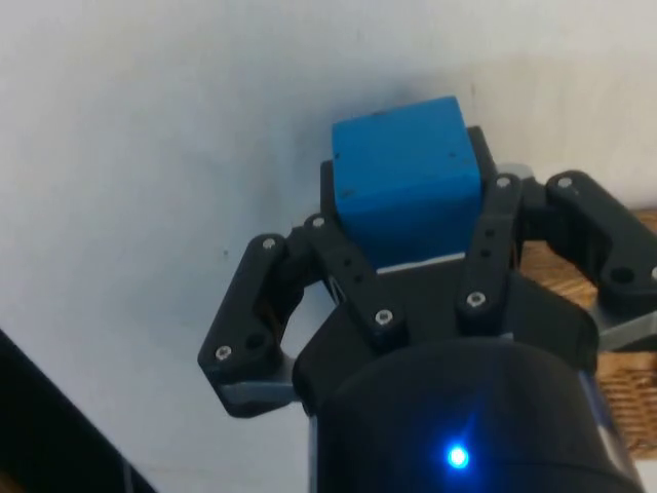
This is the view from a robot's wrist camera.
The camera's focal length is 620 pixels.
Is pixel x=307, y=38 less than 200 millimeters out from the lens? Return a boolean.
false
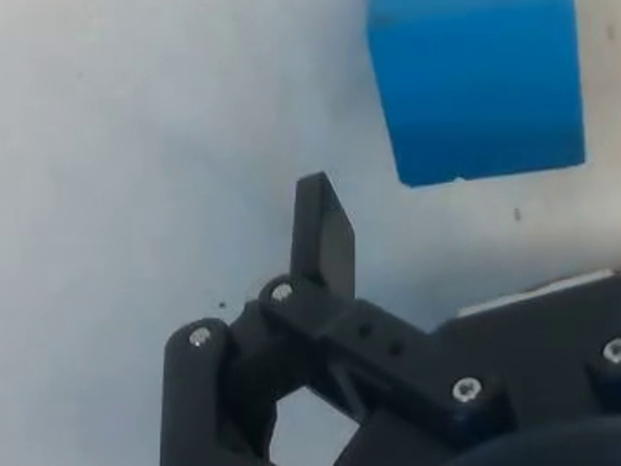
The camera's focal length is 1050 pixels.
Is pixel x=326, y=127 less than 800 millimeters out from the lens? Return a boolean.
true
